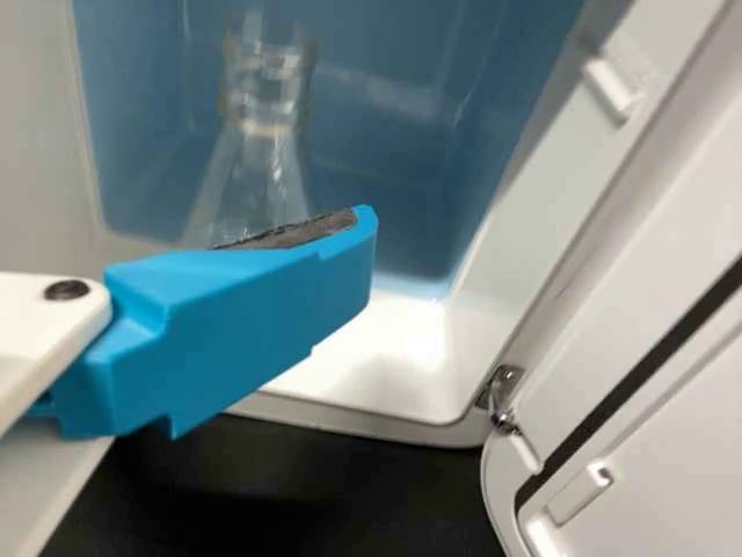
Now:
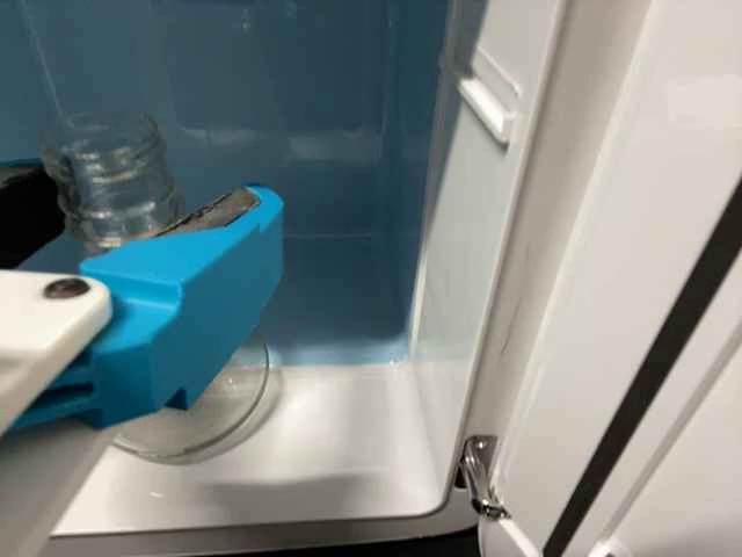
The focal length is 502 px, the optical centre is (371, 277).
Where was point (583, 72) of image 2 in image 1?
[710, 75]
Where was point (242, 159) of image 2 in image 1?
[334, 88]
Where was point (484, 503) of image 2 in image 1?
[501, 418]
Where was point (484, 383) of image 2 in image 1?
[532, 320]
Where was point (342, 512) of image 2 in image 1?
[373, 406]
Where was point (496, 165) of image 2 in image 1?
[606, 137]
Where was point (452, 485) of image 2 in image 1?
[473, 405]
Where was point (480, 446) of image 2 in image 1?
[508, 375]
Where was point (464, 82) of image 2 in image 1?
[589, 62]
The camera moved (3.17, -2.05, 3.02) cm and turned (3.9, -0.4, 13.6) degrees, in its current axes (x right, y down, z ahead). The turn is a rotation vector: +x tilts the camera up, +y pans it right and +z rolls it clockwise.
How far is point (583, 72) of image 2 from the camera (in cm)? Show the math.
In image 1: (710, 75)
Lens distortion: small
Without the rotation = (710, 75) rotated by (-3.9, 0.4, -13.6) degrees = (653, 41)
Parallax in x = 653 − 583 = 70 px
Pixels from centre = 653 − 371 = 282 px
Depth = (focal length × move right − pixels from centre × move ahead) ÷ parallax = (502 × 3.17 − 282 × 3.02) ÷ 70 = (1591.34 − 851.64) ÷ 70 = 739.7 ÷ 70 = 10.6 cm
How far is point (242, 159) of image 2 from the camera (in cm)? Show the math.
In image 1: (334, 88)
Lens distortion: small
Without the rotation = (334, 88) rotated by (-3.9, 0.4, -13.6) degrees = (300, 139)
Parallax in x = 300 − 242 = 58 px
Pixels from centre = 300 − 371 = -71 px
Depth = (focal length × move right − pixels from centre × move ahead) ÷ parallax = (502 × 3.17 − (-71) × 3.02) ÷ 58 = (1591.34 − (-214.42)) ÷ 58 = 1805.76 ÷ 58 = 31.1 cm
